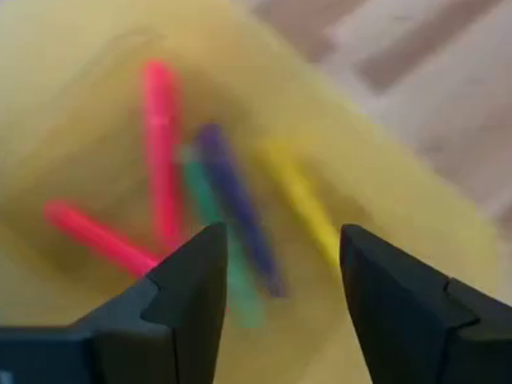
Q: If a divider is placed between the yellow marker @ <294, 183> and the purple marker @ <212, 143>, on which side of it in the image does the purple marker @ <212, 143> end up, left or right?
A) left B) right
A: A
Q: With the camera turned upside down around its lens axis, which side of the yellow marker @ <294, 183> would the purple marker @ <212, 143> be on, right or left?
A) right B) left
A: A
